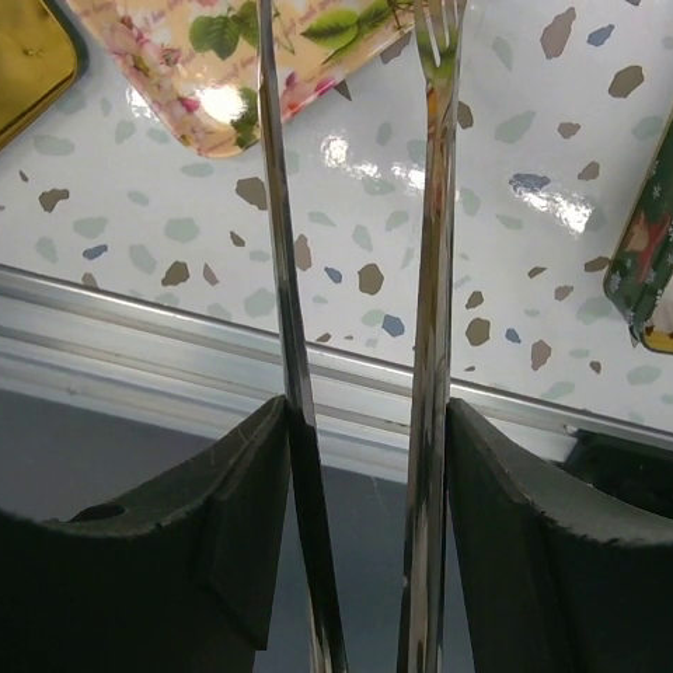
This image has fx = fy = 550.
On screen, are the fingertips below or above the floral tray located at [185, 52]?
The fingertips appear below the floral tray located at [185, 52] in the picture.
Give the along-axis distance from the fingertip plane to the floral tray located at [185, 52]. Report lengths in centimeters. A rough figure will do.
Close to 18 centimeters.
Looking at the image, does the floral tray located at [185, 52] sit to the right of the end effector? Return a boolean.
False
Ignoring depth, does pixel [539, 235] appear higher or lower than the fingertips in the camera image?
In the camera image, pixel [539, 235] appears higher than the fingertips.
